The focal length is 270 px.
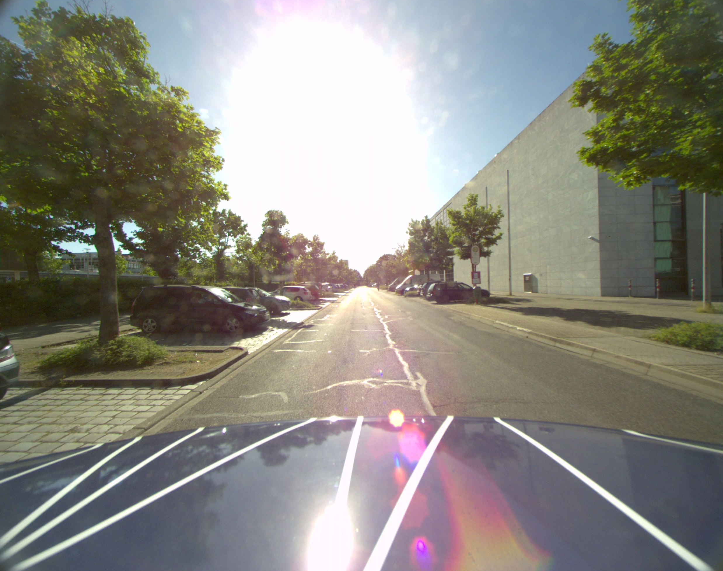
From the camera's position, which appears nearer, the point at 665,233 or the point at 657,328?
the point at 657,328

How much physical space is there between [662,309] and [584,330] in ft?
22.9

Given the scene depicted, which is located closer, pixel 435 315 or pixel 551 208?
pixel 435 315

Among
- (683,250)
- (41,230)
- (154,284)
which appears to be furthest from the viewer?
(683,250)

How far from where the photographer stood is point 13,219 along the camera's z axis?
10379mm

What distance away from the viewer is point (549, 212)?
21925 millimetres

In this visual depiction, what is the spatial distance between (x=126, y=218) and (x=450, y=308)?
13.8m

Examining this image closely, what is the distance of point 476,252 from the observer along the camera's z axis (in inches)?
613

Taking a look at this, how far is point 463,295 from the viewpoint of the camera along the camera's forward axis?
60.9 ft

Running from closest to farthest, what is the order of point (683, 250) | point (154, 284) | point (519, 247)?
1. point (154, 284)
2. point (683, 250)
3. point (519, 247)

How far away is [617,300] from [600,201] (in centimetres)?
663

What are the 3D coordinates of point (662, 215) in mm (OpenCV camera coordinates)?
(60250, -14070, 53214)

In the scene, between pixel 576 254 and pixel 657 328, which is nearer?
pixel 657 328

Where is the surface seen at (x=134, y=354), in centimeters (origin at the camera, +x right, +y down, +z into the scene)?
(-445, 135, 520)

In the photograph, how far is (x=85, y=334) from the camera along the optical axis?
8.79 metres

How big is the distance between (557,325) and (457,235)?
9.48 m

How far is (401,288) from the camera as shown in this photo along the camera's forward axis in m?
33.0

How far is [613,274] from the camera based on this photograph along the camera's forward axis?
56.9ft

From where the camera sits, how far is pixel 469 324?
10373 millimetres

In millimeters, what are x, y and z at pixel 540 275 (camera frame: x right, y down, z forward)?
(15645, -870, 23194)

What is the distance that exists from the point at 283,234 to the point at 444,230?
1886 centimetres

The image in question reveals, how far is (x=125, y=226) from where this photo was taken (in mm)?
6388

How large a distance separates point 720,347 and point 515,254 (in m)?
24.2
